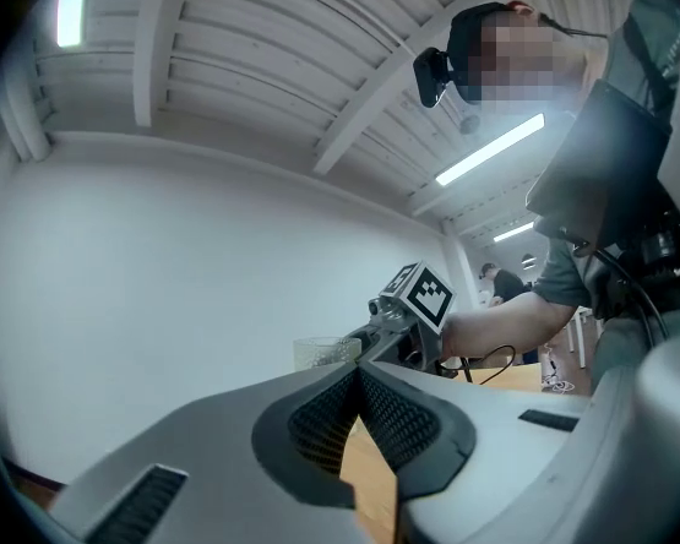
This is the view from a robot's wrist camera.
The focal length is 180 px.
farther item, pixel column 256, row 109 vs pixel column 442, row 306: pixel column 256, row 109
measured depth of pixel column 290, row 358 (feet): 4.0
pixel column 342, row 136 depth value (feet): 4.1
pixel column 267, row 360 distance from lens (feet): 3.7
